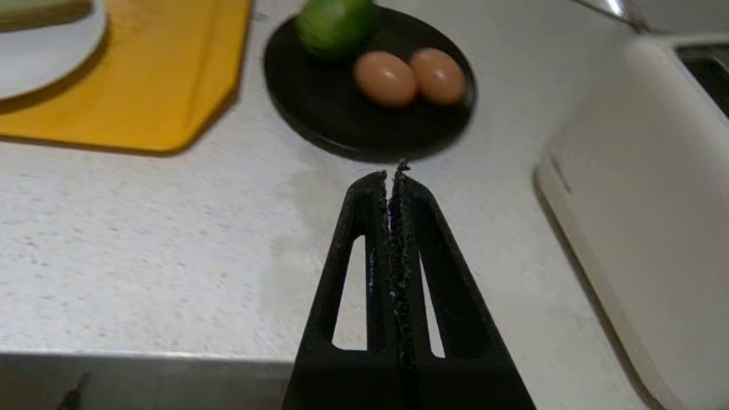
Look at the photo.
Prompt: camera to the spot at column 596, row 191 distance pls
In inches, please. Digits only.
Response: 15.8

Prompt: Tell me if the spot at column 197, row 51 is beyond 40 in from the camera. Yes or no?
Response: no

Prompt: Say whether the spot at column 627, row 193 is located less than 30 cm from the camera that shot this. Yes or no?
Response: no

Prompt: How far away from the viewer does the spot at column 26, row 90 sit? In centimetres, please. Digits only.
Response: 41.3

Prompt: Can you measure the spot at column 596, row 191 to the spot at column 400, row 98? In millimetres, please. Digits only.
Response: 177

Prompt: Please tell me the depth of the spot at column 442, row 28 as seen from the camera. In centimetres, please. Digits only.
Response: 59.5

